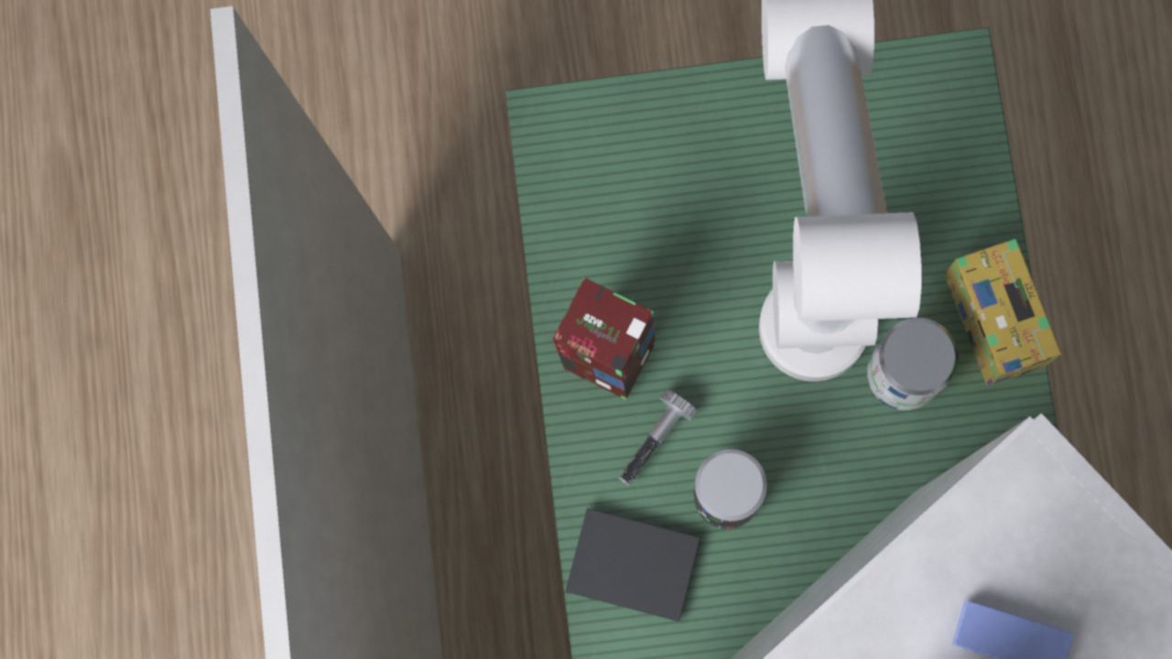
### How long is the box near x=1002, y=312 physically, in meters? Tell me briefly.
It measures roughly 0.12m.

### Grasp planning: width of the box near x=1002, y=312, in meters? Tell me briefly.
roughly 0.08m

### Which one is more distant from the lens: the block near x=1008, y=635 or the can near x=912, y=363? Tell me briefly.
I think the can.

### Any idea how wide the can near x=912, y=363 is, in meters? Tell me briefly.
I'd put it at 0.07m.

